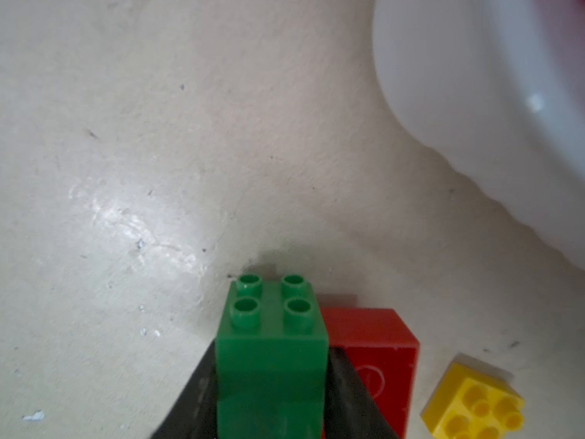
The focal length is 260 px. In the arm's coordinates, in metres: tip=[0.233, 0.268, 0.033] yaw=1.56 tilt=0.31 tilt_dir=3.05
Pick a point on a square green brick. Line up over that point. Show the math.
Square green brick: pixel (271, 336)
Spot straight below the gripper: (270, 355)
Offset right in the image: about 0.000 m
Offset up in the image: about 0.017 m
Image right, in the arm's axes = (cos(yaw), sin(yaw)) = (cos(1.56), sin(1.56)) = (0.011, 1.000)
Image up, in the arm's axes = (-sin(yaw), cos(yaw)) = (-1.000, 0.011)
Move = offset right * image right + offset up * image up = 0.000 * (0.011, 1.000) + 0.017 * (-1.000, 0.011) = (-0.017, 0.000) m
New position = tip + move = (0.233, 0.268) + (-0.017, 0.000) = (0.216, 0.268) m
Length of the move = sqrt((-0.017)^2 + 0.000^2) = 0.017 m
Lined up to begin with (within 0.02 m)? 0.017 < 0.02, so yes
